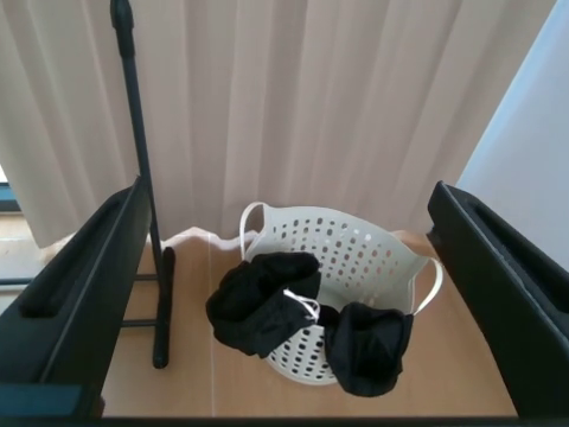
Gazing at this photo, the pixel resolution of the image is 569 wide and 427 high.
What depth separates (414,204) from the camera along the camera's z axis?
139.4 centimetres

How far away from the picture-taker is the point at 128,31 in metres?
0.67

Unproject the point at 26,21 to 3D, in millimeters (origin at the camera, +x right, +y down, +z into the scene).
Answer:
(-601, -447, 859)

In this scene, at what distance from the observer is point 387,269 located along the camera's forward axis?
1057mm

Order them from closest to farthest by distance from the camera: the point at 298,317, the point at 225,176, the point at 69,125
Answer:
the point at 298,317 → the point at 69,125 → the point at 225,176

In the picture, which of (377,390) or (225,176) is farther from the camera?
(225,176)

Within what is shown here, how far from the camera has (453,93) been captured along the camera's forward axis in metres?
1.14

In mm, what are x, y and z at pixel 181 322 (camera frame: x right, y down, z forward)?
(-300, 318, 1117)

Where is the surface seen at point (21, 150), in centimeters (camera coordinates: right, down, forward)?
(-72.2, -17.5, 101.7)

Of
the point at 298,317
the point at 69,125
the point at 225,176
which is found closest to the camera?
the point at 298,317

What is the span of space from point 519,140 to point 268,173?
0.71 metres

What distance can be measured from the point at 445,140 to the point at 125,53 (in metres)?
0.98

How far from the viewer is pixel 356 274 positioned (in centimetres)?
116.2

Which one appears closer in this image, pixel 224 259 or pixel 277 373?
pixel 277 373

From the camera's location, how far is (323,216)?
1113mm

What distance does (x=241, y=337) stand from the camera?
762 mm

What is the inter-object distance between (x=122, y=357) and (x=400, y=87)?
1.06 meters

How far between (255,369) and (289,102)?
2.385 ft

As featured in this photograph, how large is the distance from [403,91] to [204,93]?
0.56 metres

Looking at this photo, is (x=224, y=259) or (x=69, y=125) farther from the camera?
(x=224, y=259)

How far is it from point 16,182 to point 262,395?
0.90 m

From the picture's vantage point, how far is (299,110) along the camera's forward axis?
42.25 inches

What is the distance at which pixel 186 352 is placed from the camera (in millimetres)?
1043
